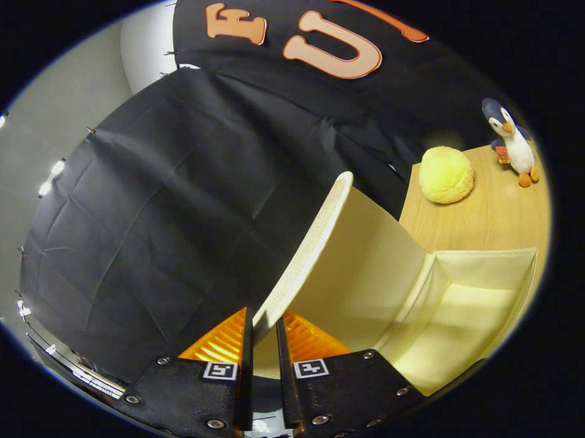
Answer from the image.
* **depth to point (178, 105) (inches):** 30.7
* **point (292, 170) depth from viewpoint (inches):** 34.8
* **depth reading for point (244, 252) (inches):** 29.2
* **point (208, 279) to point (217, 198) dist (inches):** 14.6
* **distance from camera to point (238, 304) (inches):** 27.1
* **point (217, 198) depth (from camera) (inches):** 29.5
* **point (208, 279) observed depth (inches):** 26.4
